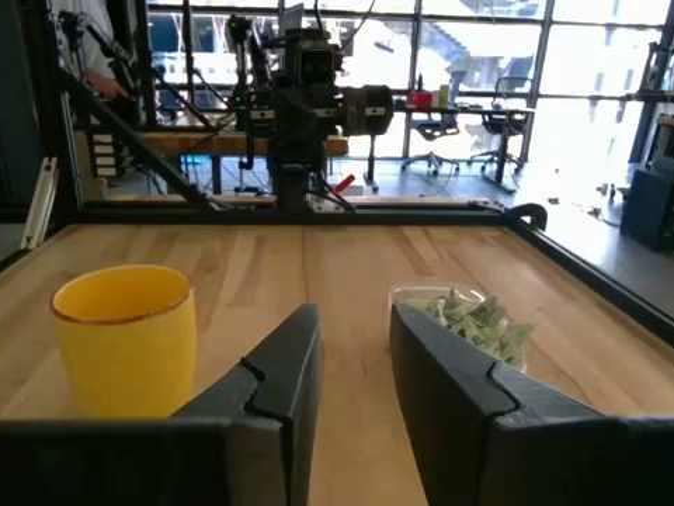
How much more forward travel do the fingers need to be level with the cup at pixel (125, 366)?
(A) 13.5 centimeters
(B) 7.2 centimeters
A
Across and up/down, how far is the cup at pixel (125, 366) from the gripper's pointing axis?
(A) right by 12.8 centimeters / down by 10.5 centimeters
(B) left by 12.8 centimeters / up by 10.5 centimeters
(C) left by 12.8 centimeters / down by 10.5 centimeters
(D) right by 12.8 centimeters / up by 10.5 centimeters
C
